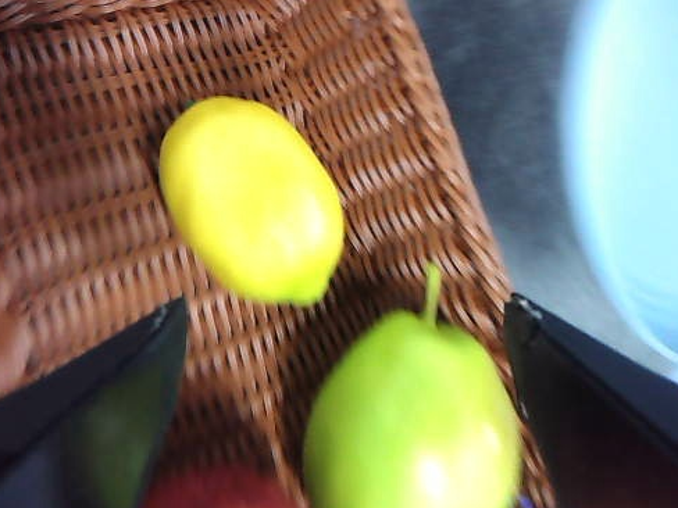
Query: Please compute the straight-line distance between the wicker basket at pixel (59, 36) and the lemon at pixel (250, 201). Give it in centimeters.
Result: 10.3 centimeters
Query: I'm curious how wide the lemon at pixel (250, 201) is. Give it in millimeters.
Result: 52 millimeters
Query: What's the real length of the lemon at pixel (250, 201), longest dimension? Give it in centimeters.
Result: 8.0 centimeters
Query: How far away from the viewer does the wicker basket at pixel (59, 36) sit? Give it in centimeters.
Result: 23.7 centimeters
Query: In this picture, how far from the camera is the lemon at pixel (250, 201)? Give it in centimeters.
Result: 20.5 centimeters
